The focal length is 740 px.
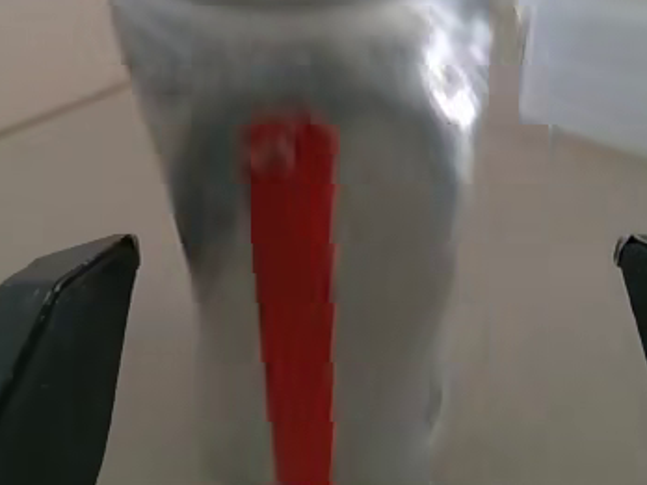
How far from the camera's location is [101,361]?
0.083 meters

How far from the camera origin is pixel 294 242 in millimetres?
90

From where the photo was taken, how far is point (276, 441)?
0.378 ft

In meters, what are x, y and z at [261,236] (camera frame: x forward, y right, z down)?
(0.090, -0.008, -0.001)

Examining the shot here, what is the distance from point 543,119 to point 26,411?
178 millimetres

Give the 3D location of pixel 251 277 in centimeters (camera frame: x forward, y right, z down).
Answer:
(9.5, -0.9, 0.5)

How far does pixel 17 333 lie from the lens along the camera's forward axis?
6.9 centimetres

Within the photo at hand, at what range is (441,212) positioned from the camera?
96mm

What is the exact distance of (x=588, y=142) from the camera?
20.6 centimetres

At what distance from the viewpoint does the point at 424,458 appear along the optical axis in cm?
13.3

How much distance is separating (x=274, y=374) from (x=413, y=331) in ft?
0.071

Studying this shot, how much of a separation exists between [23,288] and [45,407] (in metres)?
0.013

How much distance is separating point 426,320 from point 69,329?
0.055 m

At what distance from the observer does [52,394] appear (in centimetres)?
7.1

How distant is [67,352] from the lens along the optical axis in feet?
0.244

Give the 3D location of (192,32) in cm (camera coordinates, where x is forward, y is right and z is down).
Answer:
(6.9, -1.2, -2.0)
